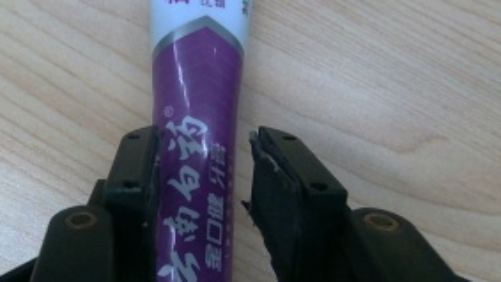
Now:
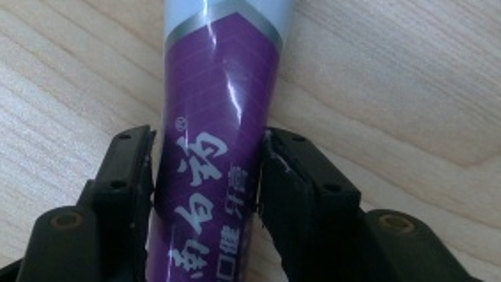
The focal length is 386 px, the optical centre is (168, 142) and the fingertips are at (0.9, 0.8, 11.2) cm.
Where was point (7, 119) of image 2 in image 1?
[15, 131]
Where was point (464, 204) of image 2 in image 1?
[408, 185]
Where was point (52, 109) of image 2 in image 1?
[55, 120]
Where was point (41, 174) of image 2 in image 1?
[46, 180]
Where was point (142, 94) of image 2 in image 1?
[133, 106]
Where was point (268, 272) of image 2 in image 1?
[252, 259]
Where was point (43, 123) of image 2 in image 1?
[47, 133]
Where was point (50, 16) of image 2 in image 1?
[55, 46]
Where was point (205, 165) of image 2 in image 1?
[191, 142]
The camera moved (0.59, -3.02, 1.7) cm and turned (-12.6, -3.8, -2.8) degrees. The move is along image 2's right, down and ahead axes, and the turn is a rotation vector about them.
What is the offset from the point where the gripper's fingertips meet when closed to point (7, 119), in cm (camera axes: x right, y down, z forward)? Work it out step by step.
Same point in image 1: (15, 131)
Lens distortion: small
Without the rotation = (15, 131) rotated by (12.6, 3.8, 2.8) degrees = (42, 38)
Disparity in y = 38 - 119 = -81 px
Pixels from centre = 38 - 142 = -104 px
Depth = (focal length · move down - pixels from centre · move ahead) / disparity = (386 · (-3.02) - (-104) · 1.7) / (-81) = (-1165.72 - (-176.8)) / (-81) = -988.92 / (-81) = 12.2 cm
Right of the camera = (x - centre x) · depth / focal length = (7 - 168) · 12.2 / 386 = -5.1 cm
Down from the camera = (y - centre y) · depth / focal length = (119 - 142) · 12.2 / 386 = -0.7 cm
From the fingertips = (right, down, depth) - fingertips = (-5.1, -0.7, 12.2) - (0.9, 0.8, 11.2) = (-6.0, -1.5, 1.0) cm
Would the fingertips close on that exact spot? no
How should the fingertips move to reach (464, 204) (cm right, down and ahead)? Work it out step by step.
Same point in image 1: (408, 185)
Lens distortion: small
Without the rotation = (408, 185) rotated by (12.6, 3.8, 2.8) degrees = (444, 113)
Disparity in y = 113 - 204 = -91 px
Pixels from centre = 113 - 142 = -29 px
Depth = (focal length · move down - pixels from centre · move ahead) / disparity = (386 · (-3.02) - (-29) · 1.7) / (-91) = (-1165.72 - (-49.3)) / (-91) = -1116.42 / (-91) = 12.3 cm
Right of the camera ≈ 9.6 cm
Down from the camera ≈ 2.0 cm
From the fingertips = (right, down, depth) - fingertips = (9.6, 2.0, 12.3) - (0.9, 0.8, 11.2) = (8.7, 1.2, 1.1) cm
Would the fingertips close on that exact spot? no
